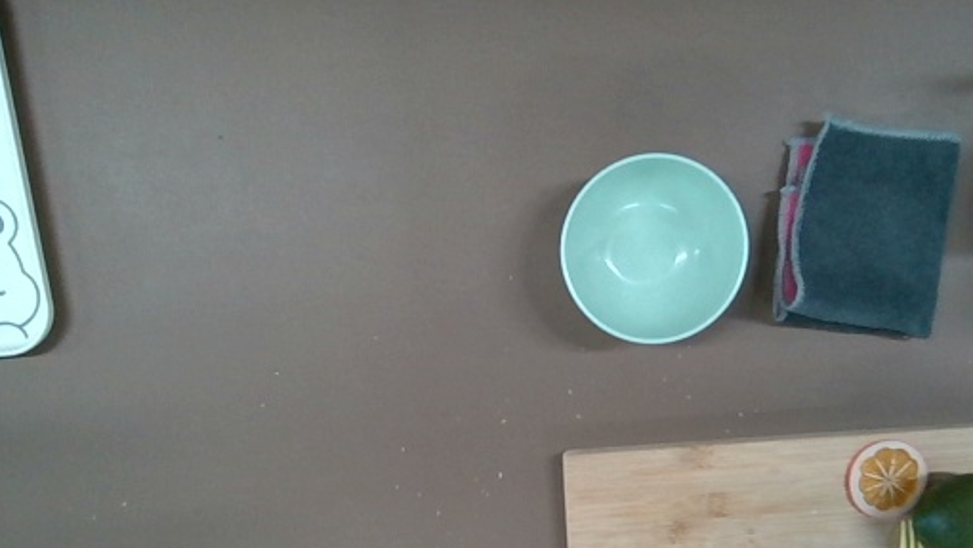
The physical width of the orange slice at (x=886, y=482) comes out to 6 centimetres.
